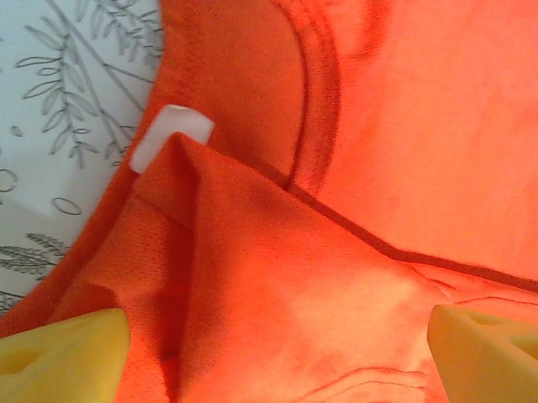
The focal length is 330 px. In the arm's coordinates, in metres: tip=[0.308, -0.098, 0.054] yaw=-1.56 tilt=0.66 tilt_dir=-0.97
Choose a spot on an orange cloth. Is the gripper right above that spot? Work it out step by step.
Orange cloth: pixel (277, 260)
Where the gripper would land: (241, 296)
Offset right in the image ≈ 0.014 m
Offset up in the image ≈ 0.010 m
Image right, in the arm's axes = (cos(yaw), sin(yaw)) = (cos(-1.56), sin(-1.56)) = (0.011, -1.000)
Image up, in the arm's axes = (-sin(yaw), cos(yaw)) = (1.000, 0.011)
Move = offset right × image right + offset up × image up = 0.014 × (0.011, -1.000) + 0.010 × (1.000, 0.011) = (0.010, -0.014) m
New position = tip + move = (0.308, -0.098) + (0.010, -0.014) = (0.318, -0.112) m
Length of the move = √(0.010² + (-0.014)²) = 0.017 m
Lined up (within 0.02 m)? 0.017 < 0.02, so yes
